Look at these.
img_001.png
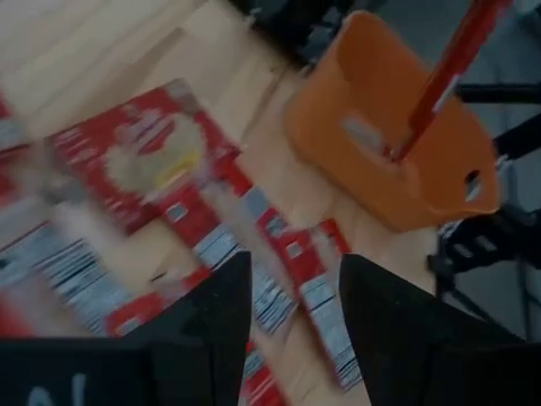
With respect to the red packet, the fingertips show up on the right side of the frame.
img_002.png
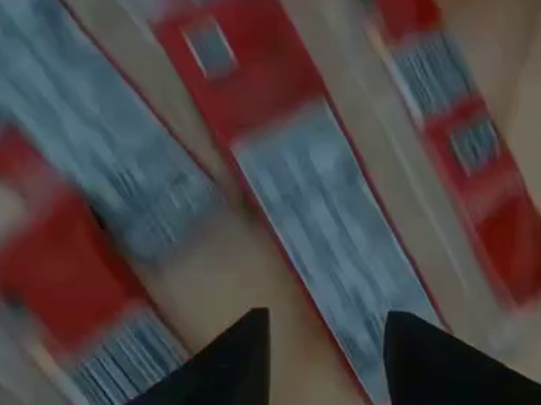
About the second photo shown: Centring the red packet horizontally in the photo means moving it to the left.
